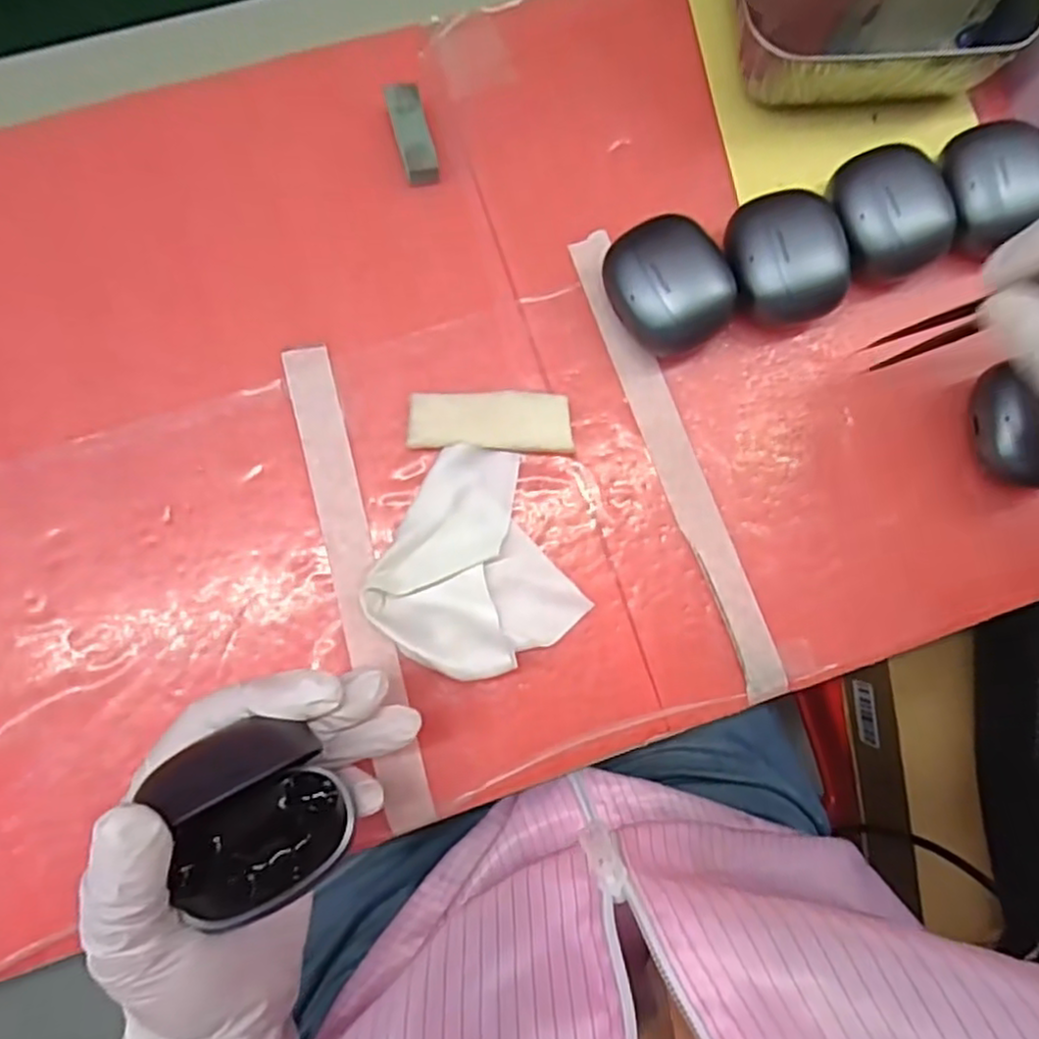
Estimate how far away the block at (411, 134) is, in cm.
31.2
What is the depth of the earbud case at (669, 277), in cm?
30.3
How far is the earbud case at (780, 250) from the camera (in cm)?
30.9
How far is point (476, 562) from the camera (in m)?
0.276
